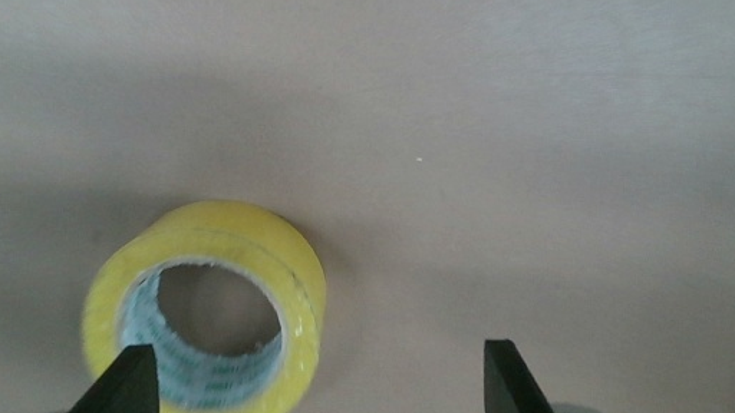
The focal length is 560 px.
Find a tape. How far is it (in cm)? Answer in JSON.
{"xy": [216, 397], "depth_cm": 27.5}
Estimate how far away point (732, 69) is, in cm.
28.2
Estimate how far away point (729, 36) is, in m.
0.279
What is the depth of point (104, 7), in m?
0.282
